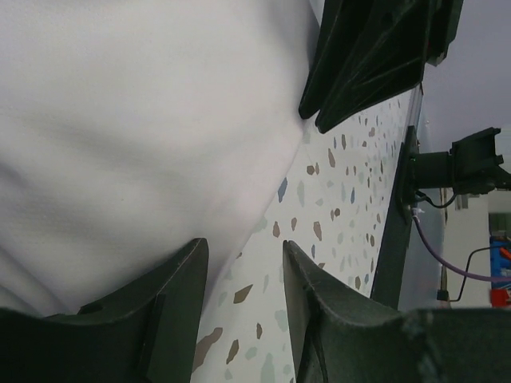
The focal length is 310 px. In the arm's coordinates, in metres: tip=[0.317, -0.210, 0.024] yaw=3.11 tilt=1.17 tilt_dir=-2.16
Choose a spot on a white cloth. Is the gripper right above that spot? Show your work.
White cloth: at (152, 125)
Where the gripper would land: (213, 242)
Error right in the image: about -0.040 m
Error up in the image: about 0.053 m
Image right, in the arm's axes = (cos(yaw), sin(yaw)) = (cos(3.11), sin(3.11)) = (-1.000, 0.032)
Image up, in the arm's axes = (-sin(yaw), cos(yaw)) = (-0.032, -1.000)
Move = error right * image right + error up * image up = -0.040 * (-1.000, 0.032) + 0.053 * (-0.032, -1.000) = (0.038, -0.054) m
Target = tip + move = (0.317, -0.210) + (0.038, -0.054) = (0.355, -0.264) m
Distance to move = sqrt(0.038^2 + (-0.054)^2) = 0.066 m
Lined up (within 0.02 m)? 0.066 >= 0.02, so no
